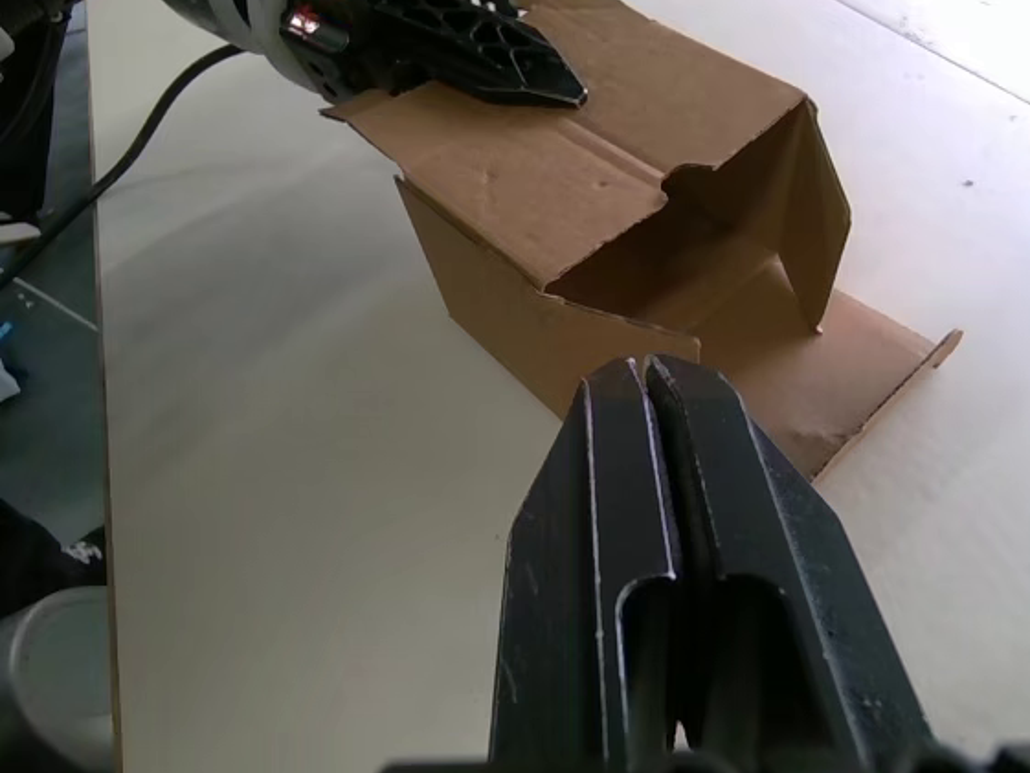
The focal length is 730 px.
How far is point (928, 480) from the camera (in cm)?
19.6
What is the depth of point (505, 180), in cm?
18.9
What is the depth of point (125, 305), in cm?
28.2
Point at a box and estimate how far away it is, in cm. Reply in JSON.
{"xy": [593, 223], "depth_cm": 17.7}
